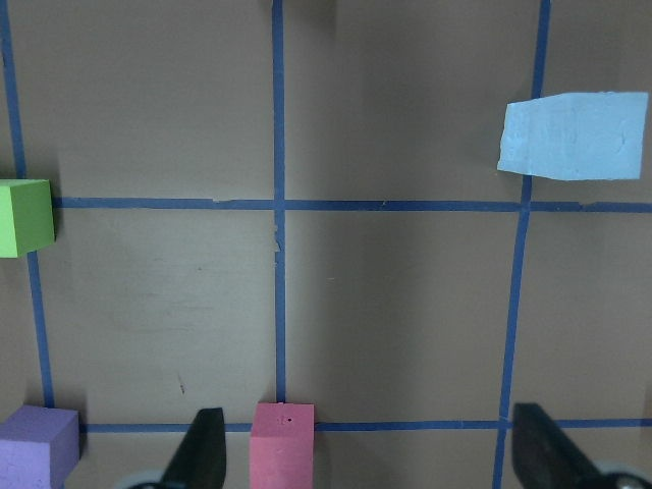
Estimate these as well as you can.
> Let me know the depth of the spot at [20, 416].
~47.0cm
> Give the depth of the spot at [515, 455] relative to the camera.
~14.4cm
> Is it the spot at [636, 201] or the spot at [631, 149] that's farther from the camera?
The spot at [636, 201]
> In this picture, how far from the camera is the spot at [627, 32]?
~43.2cm
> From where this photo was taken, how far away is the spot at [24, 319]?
~47.0cm
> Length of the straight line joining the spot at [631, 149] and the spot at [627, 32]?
~16.8cm
